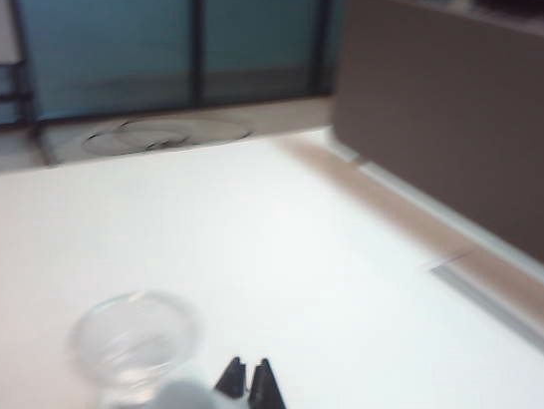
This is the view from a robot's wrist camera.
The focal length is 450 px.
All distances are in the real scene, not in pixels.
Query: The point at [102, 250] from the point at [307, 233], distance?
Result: 30.3 cm.
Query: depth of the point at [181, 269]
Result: 62.1 cm.
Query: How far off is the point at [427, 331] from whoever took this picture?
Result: 56.1 cm.
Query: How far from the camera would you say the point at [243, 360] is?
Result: 49.9 cm.
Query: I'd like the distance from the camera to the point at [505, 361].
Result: 52.9 cm.
